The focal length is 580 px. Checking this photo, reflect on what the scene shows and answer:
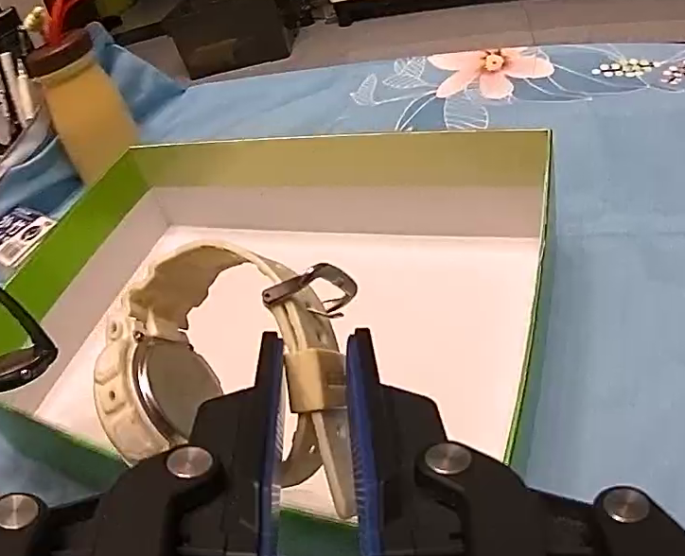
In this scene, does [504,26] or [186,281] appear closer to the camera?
[186,281]

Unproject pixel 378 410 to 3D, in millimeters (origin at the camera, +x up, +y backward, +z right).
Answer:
(-23, -98, 6)

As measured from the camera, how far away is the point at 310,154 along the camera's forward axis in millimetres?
326

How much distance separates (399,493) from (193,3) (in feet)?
6.518

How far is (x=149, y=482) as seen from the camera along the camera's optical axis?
0.250ft

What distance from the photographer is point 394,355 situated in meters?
0.290

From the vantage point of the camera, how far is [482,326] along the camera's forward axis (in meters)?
0.288

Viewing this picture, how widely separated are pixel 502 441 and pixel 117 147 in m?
0.404

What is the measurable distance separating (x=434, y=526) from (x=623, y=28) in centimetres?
170.4

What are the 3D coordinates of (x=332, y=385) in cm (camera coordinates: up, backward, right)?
(-2.4, -12.6, -0.2)

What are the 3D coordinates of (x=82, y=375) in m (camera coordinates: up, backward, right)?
(-0.063, -0.328, -0.157)

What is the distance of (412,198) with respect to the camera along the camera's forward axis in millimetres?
326

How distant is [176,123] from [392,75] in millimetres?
218

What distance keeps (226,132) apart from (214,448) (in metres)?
0.454

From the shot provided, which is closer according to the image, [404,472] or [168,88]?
[404,472]

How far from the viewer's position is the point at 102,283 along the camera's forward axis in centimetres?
36.1

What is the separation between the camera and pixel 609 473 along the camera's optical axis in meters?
0.216

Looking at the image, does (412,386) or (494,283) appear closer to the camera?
(412,386)

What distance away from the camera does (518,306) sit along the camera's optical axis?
290mm

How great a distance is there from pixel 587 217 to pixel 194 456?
0.984 ft

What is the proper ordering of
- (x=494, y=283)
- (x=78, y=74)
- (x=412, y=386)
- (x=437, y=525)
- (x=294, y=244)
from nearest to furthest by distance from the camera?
(x=437, y=525)
(x=412, y=386)
(x=494, y=283)
(x=294, y=244)
(x=78, y=74)

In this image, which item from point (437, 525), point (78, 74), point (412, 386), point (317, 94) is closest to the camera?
point (437, 525)

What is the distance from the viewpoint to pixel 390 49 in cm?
163.8
